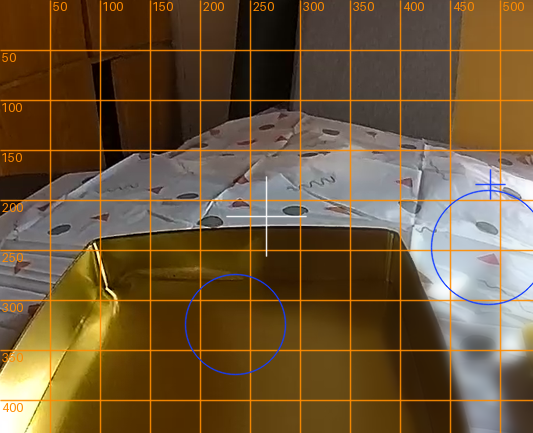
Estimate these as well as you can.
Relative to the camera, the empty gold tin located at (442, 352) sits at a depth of 26.4 cm.
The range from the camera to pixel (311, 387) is 31.0 cm.
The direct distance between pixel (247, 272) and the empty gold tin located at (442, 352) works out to 21.0 cm.
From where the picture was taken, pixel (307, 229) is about 41.4 cm away.
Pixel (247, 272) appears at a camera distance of 43.3 cm.
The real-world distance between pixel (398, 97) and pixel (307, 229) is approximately 72.4 cm.
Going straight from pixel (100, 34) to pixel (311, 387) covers 118.9 cm.
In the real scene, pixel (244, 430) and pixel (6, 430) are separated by 15.6 cm, point to point.
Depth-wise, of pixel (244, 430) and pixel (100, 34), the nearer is pixel (244, 430).
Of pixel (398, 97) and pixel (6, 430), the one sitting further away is pixel (398, 97).
